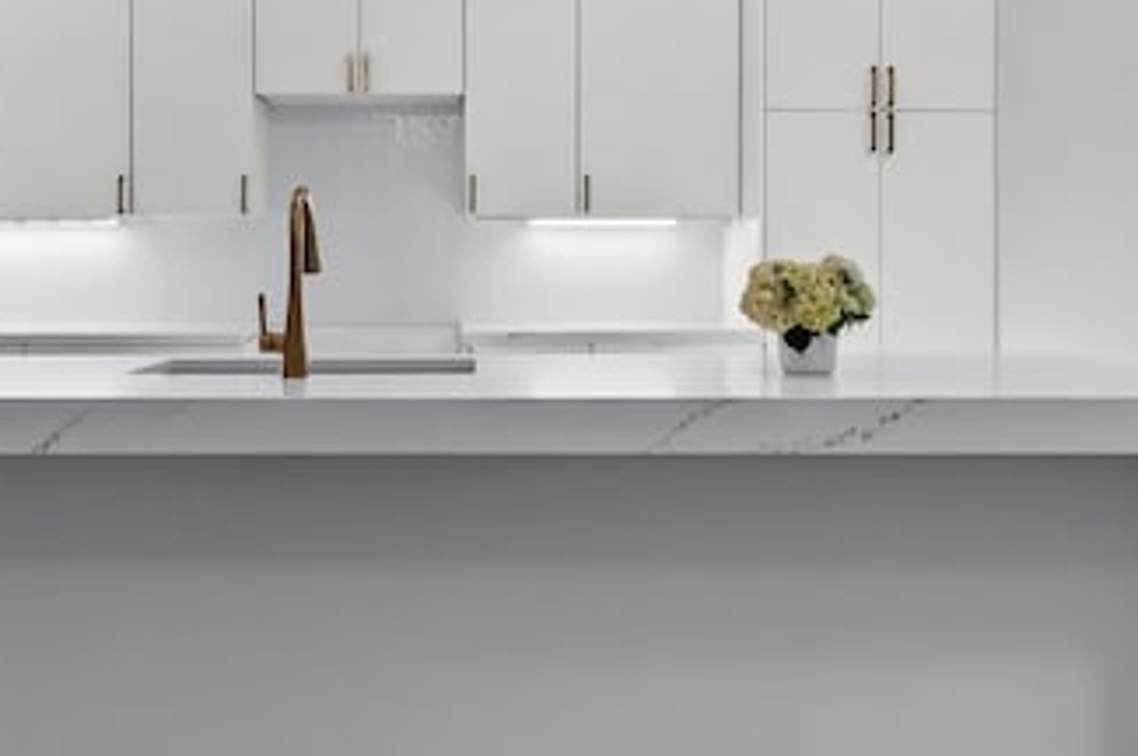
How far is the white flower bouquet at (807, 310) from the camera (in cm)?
290.0
